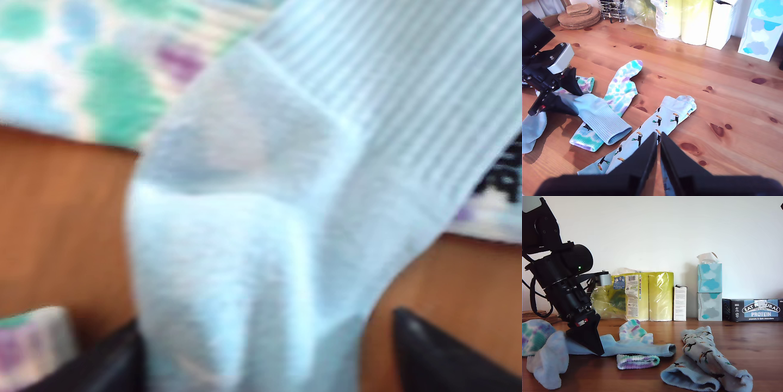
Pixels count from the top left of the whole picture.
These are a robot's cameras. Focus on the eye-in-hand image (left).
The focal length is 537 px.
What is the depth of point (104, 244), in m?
0.142
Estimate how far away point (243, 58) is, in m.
0.133
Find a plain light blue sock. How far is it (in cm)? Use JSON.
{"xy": [272, 274], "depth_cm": 11.1}
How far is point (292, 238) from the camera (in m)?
0.115
